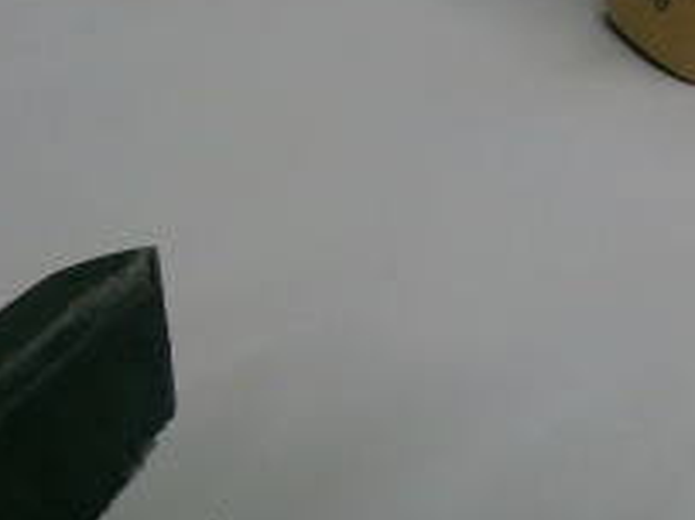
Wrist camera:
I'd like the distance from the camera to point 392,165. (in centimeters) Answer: around 24.7 cm
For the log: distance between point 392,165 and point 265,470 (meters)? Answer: around 0.114 m
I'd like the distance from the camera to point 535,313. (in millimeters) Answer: around 204 mm
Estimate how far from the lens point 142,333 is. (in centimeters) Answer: around 8.1 cm
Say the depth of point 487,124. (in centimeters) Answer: around 26.7 cm
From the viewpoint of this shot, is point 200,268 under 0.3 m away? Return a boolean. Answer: true
